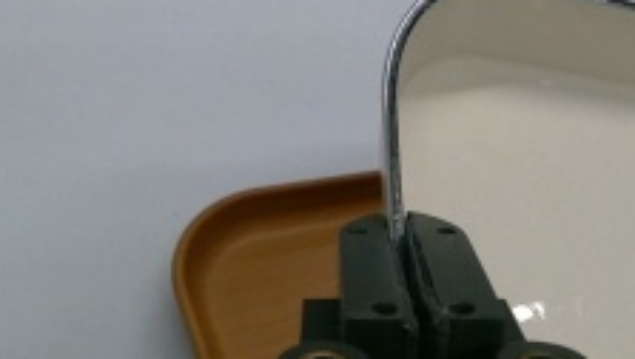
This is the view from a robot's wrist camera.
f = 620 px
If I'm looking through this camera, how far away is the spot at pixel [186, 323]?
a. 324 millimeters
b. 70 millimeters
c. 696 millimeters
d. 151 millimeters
d
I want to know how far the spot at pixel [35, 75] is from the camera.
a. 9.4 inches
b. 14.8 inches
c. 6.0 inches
a
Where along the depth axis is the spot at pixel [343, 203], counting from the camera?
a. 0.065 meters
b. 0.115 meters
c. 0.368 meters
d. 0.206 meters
d
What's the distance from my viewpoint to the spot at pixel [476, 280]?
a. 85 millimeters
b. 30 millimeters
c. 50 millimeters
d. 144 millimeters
a
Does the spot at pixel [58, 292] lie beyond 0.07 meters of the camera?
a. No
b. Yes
b
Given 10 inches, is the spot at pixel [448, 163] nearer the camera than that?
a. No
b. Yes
b
